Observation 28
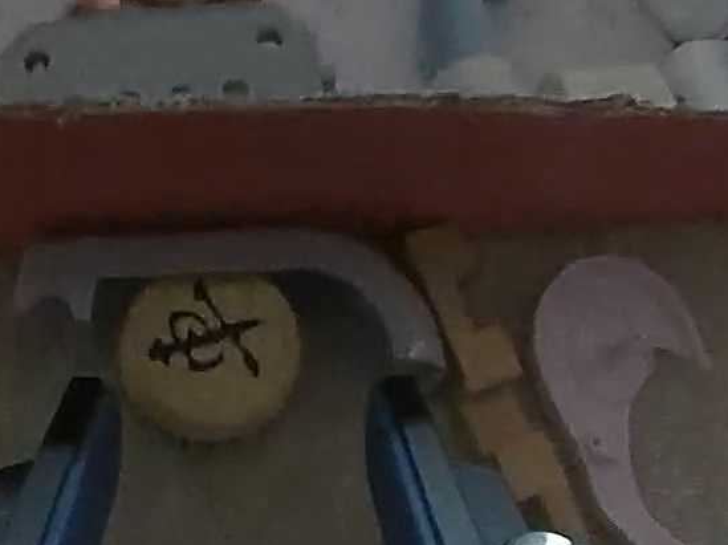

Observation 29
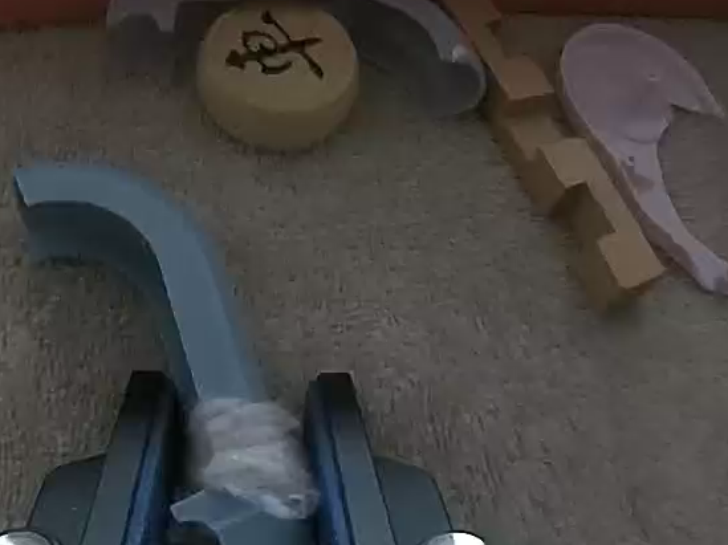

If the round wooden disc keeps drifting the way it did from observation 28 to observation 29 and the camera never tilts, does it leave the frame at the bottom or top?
top
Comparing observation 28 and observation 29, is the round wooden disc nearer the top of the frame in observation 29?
yes
